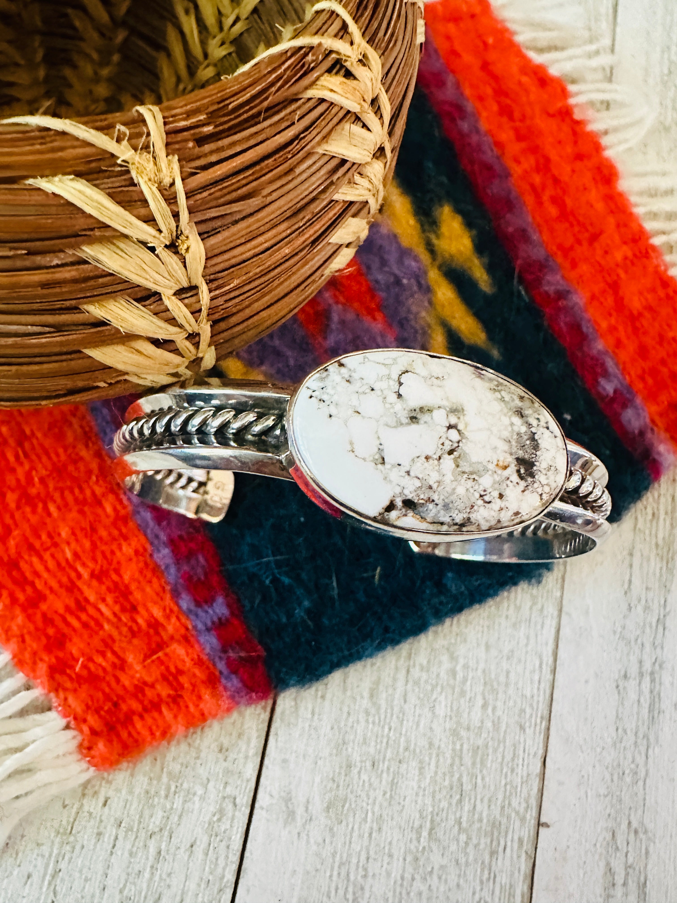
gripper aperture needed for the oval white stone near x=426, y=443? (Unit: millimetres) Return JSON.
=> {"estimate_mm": 22}
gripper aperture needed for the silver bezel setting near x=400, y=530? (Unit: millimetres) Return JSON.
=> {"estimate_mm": 23}
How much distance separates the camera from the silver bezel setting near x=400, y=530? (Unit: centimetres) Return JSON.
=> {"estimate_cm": 14.8}
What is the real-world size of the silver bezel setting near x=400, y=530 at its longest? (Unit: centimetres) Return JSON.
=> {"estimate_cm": 3.5}
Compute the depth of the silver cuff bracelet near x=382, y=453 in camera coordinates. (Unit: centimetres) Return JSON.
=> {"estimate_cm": 14.5}
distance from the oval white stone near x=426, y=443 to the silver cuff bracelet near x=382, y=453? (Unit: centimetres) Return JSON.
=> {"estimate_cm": 0.6}
